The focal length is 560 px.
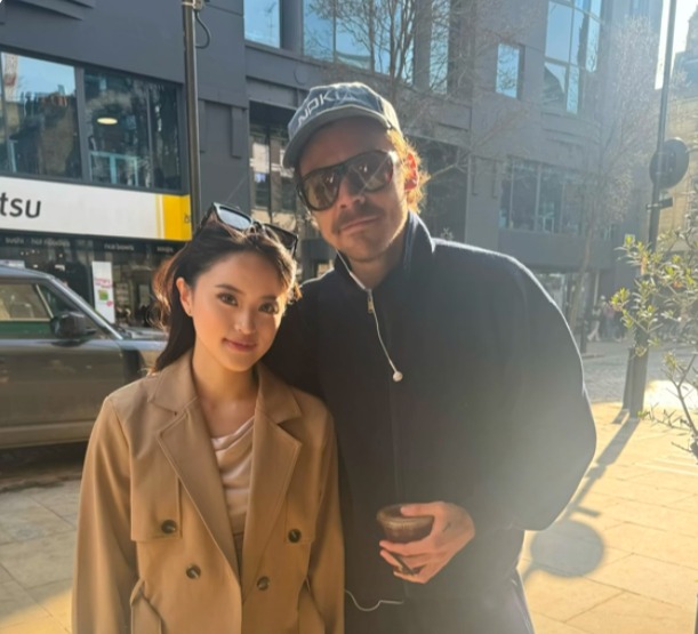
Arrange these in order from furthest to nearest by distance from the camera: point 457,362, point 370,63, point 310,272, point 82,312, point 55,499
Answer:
point 310,272, point 370,63, point 82,312, point 55,499, point 457,362

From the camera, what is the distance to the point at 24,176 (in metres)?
10.4

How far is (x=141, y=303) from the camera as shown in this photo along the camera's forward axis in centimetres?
1240

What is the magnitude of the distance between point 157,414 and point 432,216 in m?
16.3

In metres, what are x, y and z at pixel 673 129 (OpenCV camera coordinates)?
(6.03, -3.48, 10.33)

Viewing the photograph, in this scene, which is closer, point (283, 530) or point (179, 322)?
point (283, 530)

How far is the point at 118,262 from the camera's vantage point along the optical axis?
11.8 m

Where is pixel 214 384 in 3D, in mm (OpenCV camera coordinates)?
(-411, 205, 1693)

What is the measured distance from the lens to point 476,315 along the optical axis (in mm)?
1519

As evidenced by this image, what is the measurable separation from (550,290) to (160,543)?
22419 millimetres

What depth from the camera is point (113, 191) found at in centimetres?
1141

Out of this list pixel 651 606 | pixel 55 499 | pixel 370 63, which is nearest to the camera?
pixel 651 606

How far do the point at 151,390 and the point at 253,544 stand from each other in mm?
524

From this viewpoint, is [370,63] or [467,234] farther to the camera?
[467,234]

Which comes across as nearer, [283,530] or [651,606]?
[283,530]

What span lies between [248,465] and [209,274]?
560mm

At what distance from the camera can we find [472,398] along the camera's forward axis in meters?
1.52

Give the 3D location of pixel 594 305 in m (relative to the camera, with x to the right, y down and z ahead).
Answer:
(10.32, -0.48, 23.36)

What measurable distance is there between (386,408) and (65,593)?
284 cm

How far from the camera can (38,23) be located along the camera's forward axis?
33.2 feet

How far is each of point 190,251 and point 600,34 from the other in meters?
21.6

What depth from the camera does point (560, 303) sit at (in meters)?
22.9

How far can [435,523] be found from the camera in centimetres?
142
